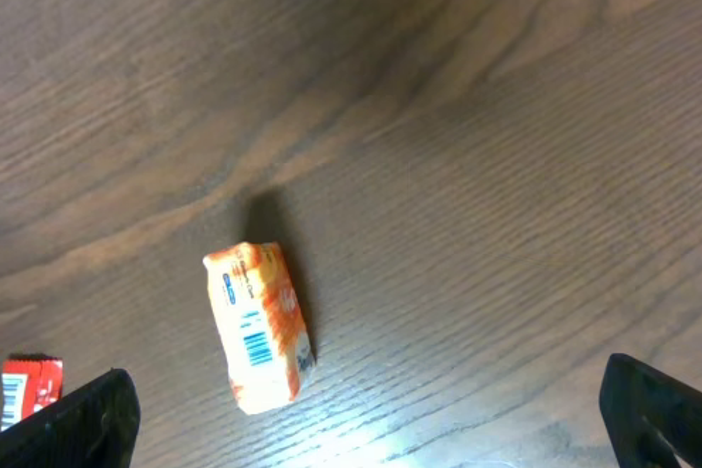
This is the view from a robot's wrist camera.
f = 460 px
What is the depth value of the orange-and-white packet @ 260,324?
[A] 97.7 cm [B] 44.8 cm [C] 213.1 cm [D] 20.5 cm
D
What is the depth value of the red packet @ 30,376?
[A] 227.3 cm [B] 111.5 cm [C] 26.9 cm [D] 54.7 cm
C
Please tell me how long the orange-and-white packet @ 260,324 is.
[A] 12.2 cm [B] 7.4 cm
B
